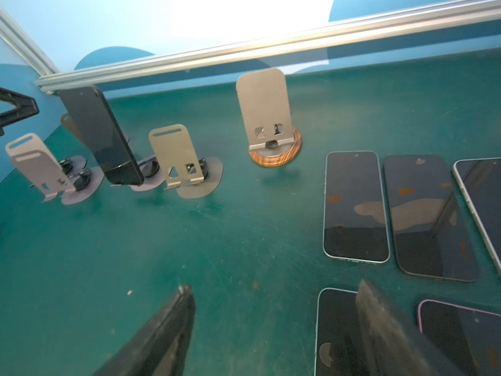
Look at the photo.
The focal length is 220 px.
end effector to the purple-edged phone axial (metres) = 0.039
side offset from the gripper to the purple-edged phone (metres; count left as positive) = -0.175
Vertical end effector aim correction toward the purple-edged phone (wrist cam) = down
